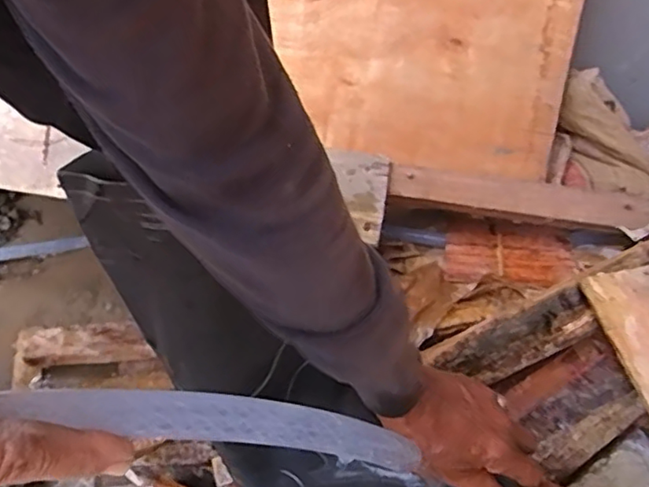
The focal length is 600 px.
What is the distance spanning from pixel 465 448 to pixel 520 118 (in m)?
0.476

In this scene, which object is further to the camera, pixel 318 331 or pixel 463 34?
pixel 463 34

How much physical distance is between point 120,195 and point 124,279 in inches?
3.75

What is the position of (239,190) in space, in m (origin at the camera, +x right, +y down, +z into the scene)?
(-0.037, -0.023, 0.261)

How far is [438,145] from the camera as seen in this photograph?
0.781 meters

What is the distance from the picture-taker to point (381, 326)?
0.365 metres

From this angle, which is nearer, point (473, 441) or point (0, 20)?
point (0, 20)

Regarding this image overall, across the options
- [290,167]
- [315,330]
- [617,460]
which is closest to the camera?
[290,167]

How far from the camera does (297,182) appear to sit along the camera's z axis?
273mm

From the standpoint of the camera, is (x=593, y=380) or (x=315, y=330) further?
(x=593, y=380)

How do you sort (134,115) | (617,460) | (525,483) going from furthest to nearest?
(617,460) → (525,483) → (134,115)

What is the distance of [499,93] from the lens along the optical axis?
2.507 ft

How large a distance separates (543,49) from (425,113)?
16.3cm

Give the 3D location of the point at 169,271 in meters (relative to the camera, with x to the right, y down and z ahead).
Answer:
(-0.107, 0.019, 0.409)

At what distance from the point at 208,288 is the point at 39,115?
148 mm

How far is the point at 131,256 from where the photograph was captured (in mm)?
425

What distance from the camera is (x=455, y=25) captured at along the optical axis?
757 millimetres

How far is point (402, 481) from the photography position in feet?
1.606

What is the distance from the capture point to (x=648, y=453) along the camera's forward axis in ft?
1.791

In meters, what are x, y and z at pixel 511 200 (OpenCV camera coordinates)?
(0.216, -0.050, 0.707)

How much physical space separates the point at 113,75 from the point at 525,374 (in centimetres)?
51.8

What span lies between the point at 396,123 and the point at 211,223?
553mm

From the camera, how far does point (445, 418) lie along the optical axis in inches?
17.01
